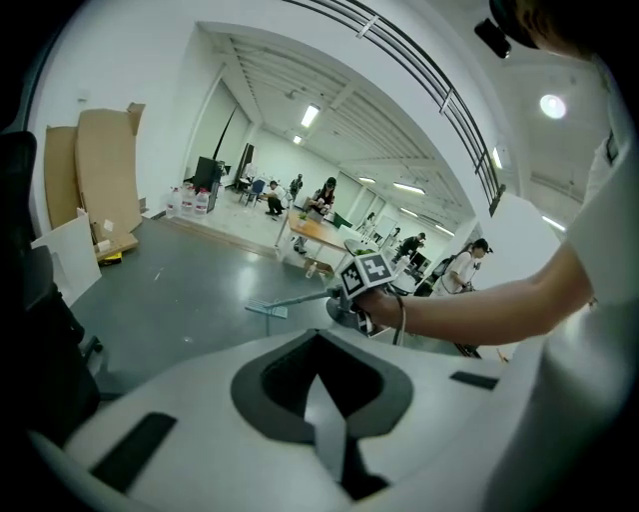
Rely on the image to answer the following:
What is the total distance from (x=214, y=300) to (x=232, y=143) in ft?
14.13

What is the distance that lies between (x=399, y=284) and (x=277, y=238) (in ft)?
7.54

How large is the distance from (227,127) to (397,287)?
4300 mm

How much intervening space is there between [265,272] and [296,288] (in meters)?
0.38

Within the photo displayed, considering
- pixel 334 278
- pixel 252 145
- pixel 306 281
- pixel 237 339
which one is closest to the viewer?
pixel 237 339

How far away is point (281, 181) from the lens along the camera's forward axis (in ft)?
15.92

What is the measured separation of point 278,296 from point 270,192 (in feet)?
10.50

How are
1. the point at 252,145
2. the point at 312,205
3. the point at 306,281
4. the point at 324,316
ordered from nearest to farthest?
the point at 324,316 < the point at 306,281 < the point at 312,205 < the point at 252,145

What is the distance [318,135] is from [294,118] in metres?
0.84

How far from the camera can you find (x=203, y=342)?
2.302 feet

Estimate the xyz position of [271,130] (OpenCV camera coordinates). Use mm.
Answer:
(-1588, -4186, 4009)

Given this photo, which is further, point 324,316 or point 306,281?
point 306,281

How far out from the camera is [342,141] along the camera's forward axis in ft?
10.94

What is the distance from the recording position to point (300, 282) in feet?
5.64

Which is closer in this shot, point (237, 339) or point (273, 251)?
point (237, 339)

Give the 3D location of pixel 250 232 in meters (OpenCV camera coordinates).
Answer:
(-1.216, -0.429, 2.507)

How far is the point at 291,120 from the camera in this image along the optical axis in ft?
10.35

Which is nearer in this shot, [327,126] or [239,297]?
[239,297]

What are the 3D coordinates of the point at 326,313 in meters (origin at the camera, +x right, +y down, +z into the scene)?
(0.081, 0.579, 1.481)

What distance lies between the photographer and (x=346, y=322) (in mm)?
1476

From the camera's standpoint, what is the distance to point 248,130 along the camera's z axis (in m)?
3.54

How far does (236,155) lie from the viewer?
3.77m

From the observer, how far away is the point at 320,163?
4.81 m
